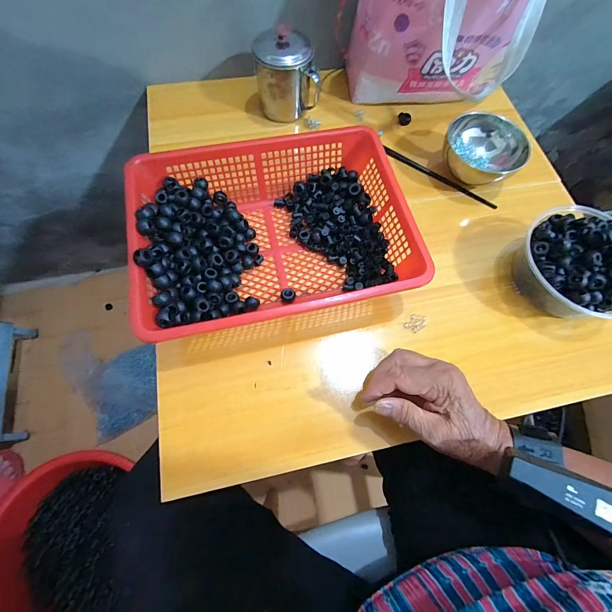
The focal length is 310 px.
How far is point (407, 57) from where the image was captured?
0.421 meters

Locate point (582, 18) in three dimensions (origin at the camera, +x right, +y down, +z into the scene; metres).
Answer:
(0.505, -0.524, 0.557)

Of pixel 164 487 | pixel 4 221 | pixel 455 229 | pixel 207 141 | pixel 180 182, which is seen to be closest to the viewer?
pixel 164 487

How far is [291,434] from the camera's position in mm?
317

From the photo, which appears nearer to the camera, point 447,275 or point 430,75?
point 447,275

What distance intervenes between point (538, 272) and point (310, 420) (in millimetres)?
299

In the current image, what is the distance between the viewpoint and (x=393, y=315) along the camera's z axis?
1.224ft

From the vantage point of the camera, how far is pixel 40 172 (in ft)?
2.042

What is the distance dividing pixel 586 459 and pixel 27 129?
903 mm

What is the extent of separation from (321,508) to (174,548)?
18.84 inches

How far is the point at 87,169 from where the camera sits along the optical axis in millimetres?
613

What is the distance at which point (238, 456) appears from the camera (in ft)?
1.003

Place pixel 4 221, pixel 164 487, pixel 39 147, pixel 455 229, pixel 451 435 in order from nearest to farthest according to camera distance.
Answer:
1. pixel 451 435
2. pixel 164 487
3. pixel 455 229
4. pixel 39 147
5. pixel 4 221

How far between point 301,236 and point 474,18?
32.7 cm

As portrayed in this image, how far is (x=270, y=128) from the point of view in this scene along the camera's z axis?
1.588ft

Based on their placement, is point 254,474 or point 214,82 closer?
point 254,474

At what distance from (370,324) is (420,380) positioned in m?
0.105

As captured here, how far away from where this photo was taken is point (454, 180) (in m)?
0.439

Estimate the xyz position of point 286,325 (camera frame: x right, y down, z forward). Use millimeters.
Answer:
(-23, 23, 362)

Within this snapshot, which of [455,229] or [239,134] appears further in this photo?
[239,134]

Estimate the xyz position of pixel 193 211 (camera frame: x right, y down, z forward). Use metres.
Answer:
(-0.132, -0.111, 0.360)

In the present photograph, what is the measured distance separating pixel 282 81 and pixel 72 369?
0.675 metres

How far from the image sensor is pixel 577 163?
89.7 centimetres
